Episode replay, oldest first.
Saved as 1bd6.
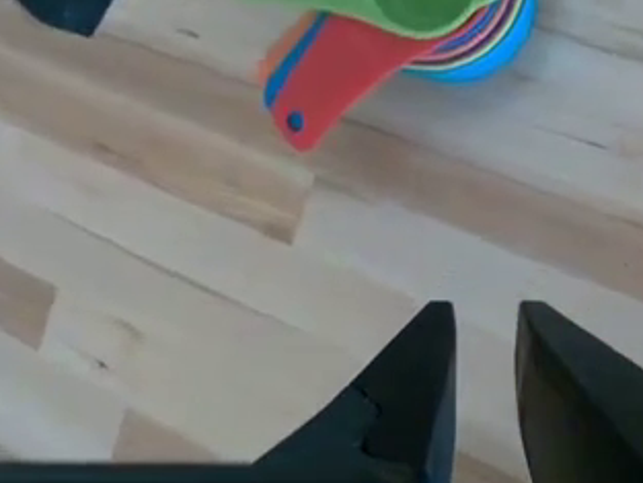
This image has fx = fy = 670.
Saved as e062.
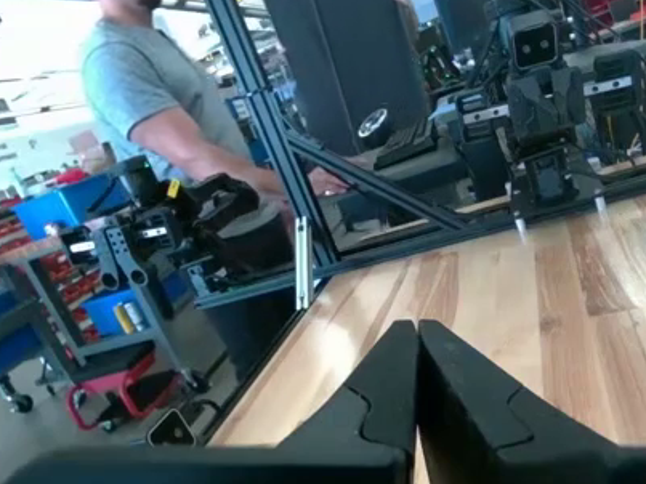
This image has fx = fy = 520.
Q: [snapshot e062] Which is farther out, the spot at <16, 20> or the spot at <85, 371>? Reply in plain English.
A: I'd go with the spot at <16, 20>.
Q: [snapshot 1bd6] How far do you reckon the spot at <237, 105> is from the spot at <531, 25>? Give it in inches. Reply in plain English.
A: 7.0 inches or so.
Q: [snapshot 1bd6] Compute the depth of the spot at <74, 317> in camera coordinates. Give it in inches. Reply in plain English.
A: The camera is 18.0 inches from the spot at <74, 317>.
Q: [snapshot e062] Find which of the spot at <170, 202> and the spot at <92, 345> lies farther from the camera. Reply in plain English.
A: The farther one is the spot at <92, 345>.
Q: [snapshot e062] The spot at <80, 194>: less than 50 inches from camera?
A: No
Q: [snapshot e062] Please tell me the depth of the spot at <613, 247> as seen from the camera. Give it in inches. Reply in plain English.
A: Roughly 21.4 inches.
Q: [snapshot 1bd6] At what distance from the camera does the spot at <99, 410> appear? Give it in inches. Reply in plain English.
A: Somewhere near 17.8 inches.
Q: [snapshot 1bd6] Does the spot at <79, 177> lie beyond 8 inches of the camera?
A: Yes
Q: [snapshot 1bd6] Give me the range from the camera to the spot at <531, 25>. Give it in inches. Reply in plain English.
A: Estimated at 11.8 inches.
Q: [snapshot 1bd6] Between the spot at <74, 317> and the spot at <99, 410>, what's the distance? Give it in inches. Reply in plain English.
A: Roughly 2.4 inches.
